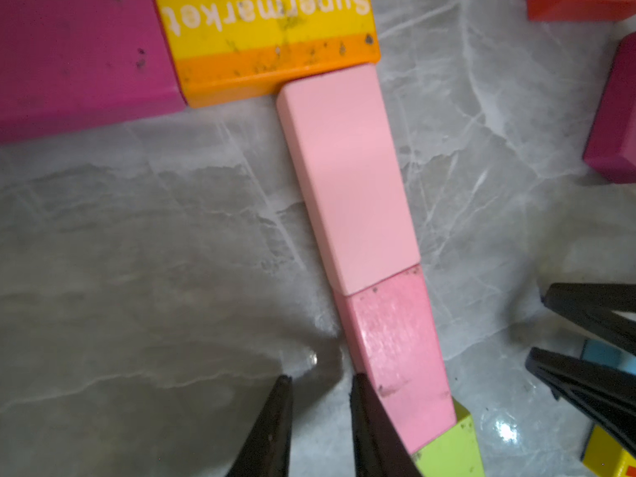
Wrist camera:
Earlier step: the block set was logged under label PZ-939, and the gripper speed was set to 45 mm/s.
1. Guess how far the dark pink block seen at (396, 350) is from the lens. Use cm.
9.3 cm
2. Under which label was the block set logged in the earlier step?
Label PZ-939
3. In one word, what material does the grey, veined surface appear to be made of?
Marble
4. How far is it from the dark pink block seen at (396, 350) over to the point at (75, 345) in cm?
9.5 cm
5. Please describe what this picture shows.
Several colourful blocks rest on a grey, marble-patterned surface, with dark gripper tips visible at the edges of the view.
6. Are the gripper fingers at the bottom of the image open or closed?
Open
